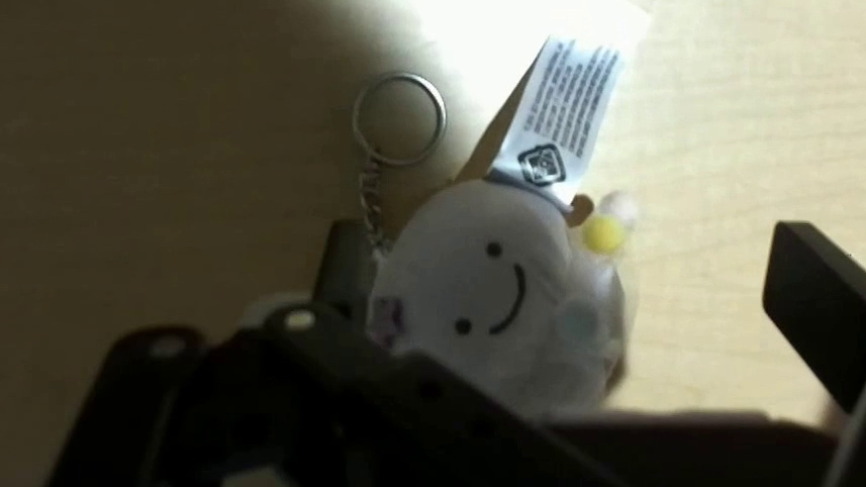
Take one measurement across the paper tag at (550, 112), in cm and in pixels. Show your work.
Real size ≈ 2.5 cm
Edge pixels: (521, 100), (597, 132)
Size in the image = √((597 − 521)² + (132 − 100)²) = 82 px
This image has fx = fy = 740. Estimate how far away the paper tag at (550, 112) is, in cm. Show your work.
Distance from the camera = focal length × real size ÷ size in the image = 740 × 2.5 ÷ 82 = 22.6 cm
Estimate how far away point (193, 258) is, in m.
0.218
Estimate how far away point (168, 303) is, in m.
0.218
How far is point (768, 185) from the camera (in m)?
0.243
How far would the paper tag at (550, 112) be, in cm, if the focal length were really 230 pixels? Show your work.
Distance from the camera = focal length × real size ÷ size in the image = 230 × 2.5 ÷ 82 = 7.0 cm
